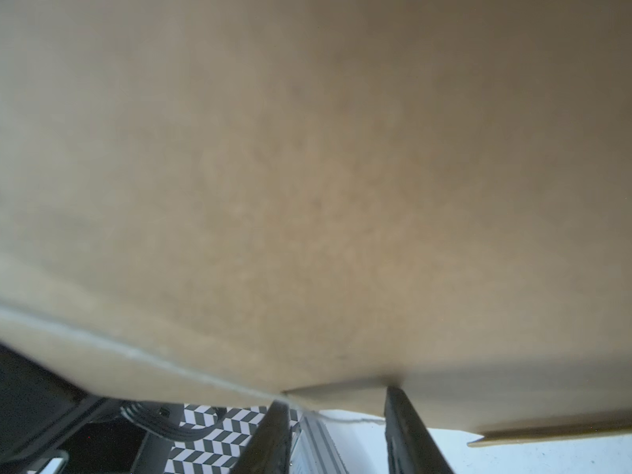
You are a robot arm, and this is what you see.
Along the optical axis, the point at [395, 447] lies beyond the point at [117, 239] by 27 millimetres.
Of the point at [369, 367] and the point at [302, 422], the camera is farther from the point at [302, 422].
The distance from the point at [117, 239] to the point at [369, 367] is 74 millimetres.
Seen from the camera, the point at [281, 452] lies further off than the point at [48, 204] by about 26 millimetres.
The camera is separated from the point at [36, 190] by 44 millimetres.
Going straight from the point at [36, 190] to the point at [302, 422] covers 590 millimetres.
